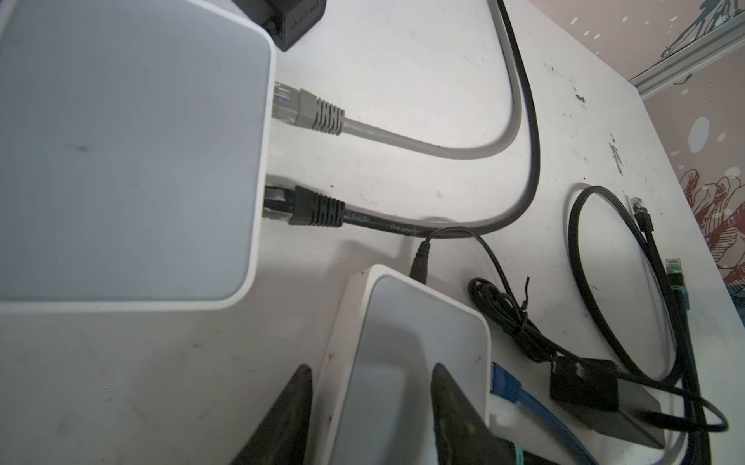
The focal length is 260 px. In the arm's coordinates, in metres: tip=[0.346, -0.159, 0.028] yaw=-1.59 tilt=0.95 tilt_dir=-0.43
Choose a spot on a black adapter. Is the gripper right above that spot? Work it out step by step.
Black adapter: at (603, 401)
Where the gripper would land: (368, 377)
Offset right in the picture ~ 0.137 m
Offset up in the picture ~ -0.018 m
Picture right, in the arm's axes = (cos(yaw), sin(yaw)) = (cos(-1.59), sin(-1.59)) = (-0.019, -1.000)
Picture up, in the arm's axes = (-sin(yaw), cos(yaw)) = (1.000, -0.019)
Move = offset right * picture right + offset up * picture up = 0.137 * (-0.019, -1.000) + (-0.018) * (1.000, -0.019) = (-0.021, -0.137) m
Target = tip + move = (0.346, -0.159) + (-0.021, -0.137) = (0.325, -0.296) m
Length of the move = sqrt((-0.021)**2 + (-0.137)**2) = 0.139 m
Lined up (within 0.02 m)? 0.139 >= 0.02, so no
